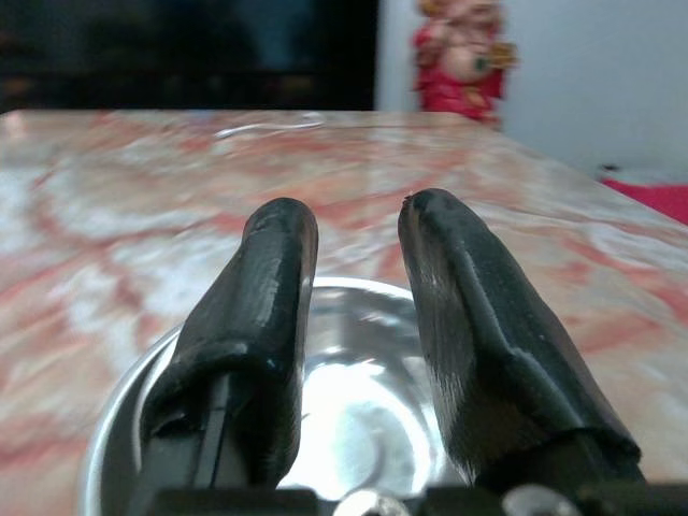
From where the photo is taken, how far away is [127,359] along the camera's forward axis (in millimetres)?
243

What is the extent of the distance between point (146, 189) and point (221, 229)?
14.3 cm

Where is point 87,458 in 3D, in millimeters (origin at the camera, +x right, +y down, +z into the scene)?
(-88, 70, 149)

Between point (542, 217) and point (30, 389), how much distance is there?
43.8 cm

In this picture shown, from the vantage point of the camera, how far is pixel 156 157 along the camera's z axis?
57.7cm

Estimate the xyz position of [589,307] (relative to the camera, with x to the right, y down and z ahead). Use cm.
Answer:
(17.6, 3.7, 30.2)

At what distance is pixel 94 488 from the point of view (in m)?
0.139

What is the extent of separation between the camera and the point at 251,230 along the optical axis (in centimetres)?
8.2

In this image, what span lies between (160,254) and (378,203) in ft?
0.715

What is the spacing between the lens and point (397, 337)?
214 mm

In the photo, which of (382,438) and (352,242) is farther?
(352,242)

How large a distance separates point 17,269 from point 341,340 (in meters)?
0.267

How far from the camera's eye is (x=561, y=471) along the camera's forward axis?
0.205ft

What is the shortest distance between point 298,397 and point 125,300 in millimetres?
262

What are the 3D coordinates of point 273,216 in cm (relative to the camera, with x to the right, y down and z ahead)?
(-1.3, -0.8, 8.5)

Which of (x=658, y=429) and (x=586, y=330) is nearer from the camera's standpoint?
(x=658, y=429)

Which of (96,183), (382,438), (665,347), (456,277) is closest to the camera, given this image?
(456,277)

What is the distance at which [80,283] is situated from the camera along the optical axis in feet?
1.009

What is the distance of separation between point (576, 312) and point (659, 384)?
68 mm

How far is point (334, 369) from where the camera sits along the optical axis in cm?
21.1

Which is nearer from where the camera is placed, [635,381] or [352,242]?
[635,381]

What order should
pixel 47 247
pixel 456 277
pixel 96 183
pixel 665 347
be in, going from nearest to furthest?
pixel 456 277, pixel 665 347, pixel 47 247, pixel 96 183

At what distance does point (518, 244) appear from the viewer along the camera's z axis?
15.03 inches
